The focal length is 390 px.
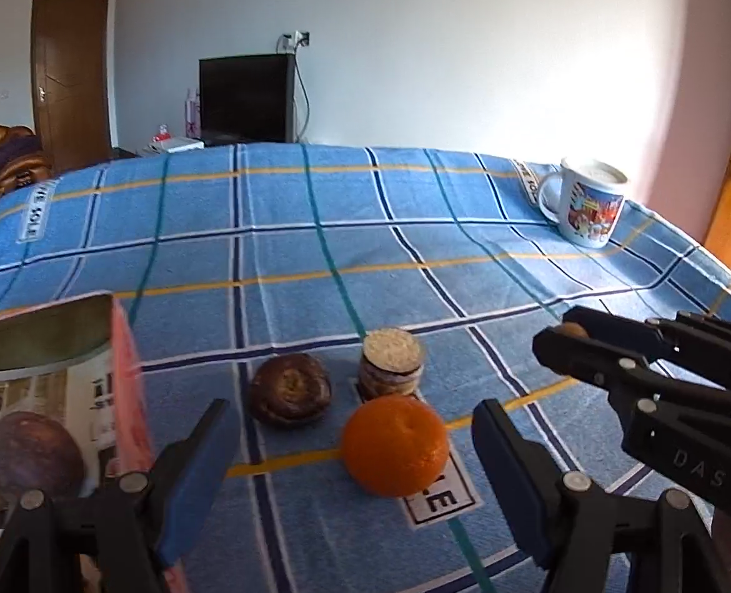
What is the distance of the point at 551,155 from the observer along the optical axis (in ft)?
3.412

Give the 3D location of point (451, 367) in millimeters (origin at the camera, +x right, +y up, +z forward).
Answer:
(53, -44, 228)

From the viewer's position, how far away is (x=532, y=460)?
8.0 cm

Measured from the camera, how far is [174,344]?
21.5 cm

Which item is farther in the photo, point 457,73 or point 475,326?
point 457,73

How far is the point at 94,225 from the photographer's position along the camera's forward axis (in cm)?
30.2

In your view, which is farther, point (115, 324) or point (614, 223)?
point (614, 223)

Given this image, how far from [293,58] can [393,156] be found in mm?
1247

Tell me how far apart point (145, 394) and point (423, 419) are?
0.148 metres

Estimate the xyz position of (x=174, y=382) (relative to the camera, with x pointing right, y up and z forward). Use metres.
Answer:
(-0.107, -0.048, 0.191)

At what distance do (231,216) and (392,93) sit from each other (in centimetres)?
120.2

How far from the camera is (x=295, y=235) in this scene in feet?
1.135

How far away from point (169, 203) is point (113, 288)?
116 mm

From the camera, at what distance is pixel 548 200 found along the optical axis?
469 millimetres

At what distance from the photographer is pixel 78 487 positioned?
0.369ft

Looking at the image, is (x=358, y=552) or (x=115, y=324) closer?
(x=358, y=552)

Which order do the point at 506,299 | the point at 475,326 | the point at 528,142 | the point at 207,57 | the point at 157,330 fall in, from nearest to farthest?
1. the point at 157,330
2. the point at 475,326
3. the point at 506,299
4. the point at 528,142
5. the point at 207,57

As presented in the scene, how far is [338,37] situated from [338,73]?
165 mm

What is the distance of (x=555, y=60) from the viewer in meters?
0.891

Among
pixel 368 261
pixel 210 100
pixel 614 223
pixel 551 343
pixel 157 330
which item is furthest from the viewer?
pixel 210 100

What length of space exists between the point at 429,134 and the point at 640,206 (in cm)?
97.0

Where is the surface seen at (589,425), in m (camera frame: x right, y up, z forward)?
(0.136, -0.076, 0.192)

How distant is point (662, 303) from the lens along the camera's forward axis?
329mm
